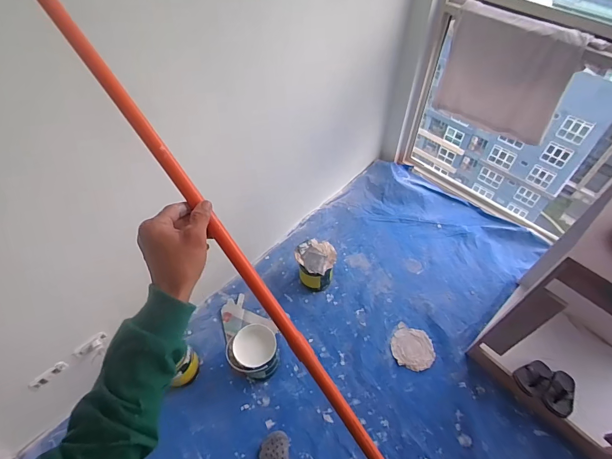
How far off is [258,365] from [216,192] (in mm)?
959

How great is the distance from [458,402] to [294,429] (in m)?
0.68

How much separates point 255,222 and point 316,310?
65.1cm

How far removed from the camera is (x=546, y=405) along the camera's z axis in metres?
1.34

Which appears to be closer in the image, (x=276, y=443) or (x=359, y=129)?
(x=276, y=443)

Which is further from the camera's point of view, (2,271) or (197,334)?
(197,334)

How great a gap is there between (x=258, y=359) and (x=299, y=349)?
925 millimetres

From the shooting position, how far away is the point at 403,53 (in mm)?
1735

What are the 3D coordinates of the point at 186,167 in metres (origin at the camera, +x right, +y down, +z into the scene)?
(-0.597, -0.312, 1.779)

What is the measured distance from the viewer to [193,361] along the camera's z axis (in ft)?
4.64

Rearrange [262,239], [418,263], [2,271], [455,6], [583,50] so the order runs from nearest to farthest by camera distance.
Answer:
1. [2,271]
2. [583,50]
3. [455,6]
4. [418,263]
5. [262,239]

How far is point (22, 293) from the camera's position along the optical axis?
46.75 inches

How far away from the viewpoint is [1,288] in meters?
1.14

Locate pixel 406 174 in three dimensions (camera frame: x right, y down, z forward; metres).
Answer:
(0.605, -0.331, 2.135)

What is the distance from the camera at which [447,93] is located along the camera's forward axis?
5.776 feet

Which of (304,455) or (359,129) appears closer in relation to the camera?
(304,455)

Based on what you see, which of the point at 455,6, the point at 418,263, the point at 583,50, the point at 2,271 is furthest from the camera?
the point at 418,263

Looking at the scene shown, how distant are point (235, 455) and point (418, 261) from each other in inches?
47.54

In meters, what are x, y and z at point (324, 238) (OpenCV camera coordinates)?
(0.099, 0.047, 1.886)

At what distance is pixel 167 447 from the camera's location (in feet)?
4.38

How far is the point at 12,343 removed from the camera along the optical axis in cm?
116.2

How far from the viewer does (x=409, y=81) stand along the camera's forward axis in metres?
1.82

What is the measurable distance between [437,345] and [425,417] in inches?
11.81
